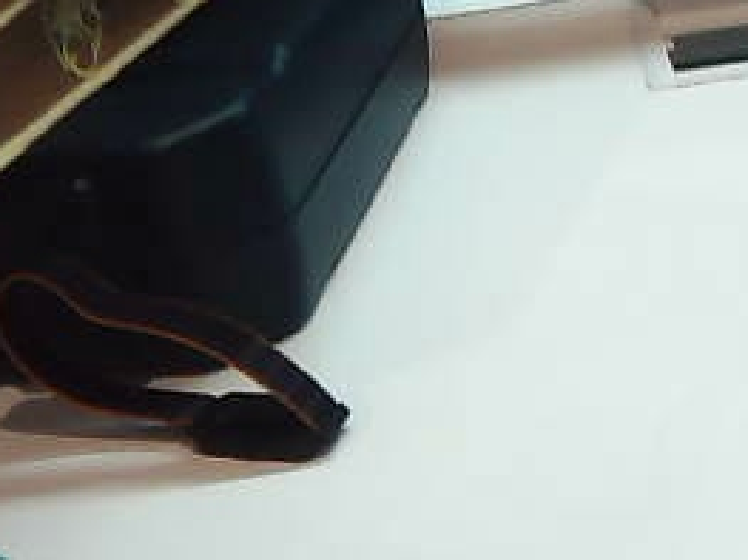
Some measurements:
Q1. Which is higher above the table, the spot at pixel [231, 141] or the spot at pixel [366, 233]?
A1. spot at pixel [231, 141]

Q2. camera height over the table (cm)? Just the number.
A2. 24

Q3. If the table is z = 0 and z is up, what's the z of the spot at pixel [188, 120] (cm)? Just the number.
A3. 9

